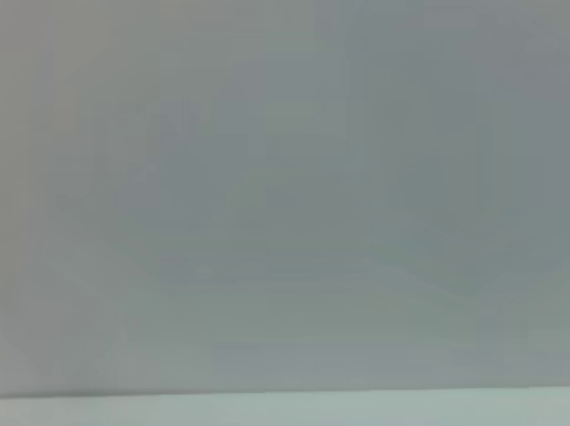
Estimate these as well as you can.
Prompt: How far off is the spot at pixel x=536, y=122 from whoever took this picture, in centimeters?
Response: 42.0cm.

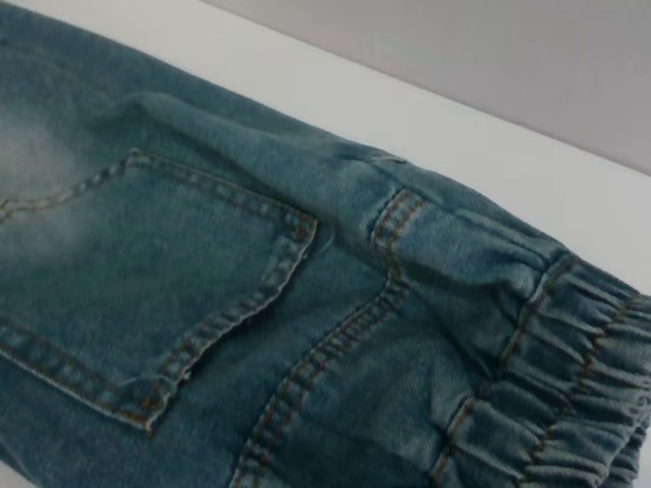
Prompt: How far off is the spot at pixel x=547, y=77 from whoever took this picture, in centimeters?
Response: 30.2cm.

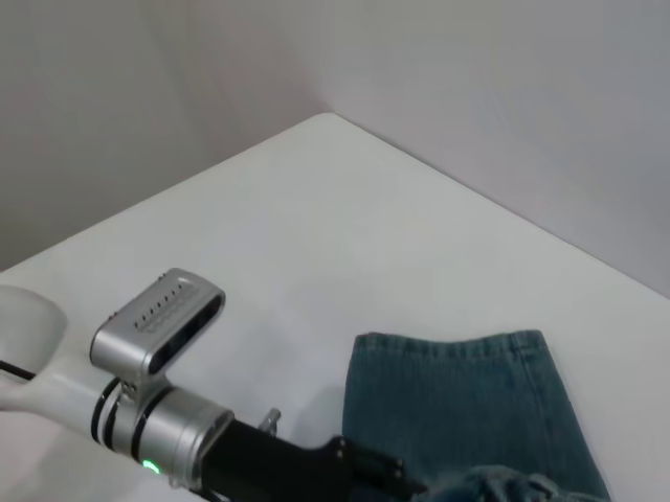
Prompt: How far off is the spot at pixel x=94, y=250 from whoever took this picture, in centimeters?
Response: 77.9cm.

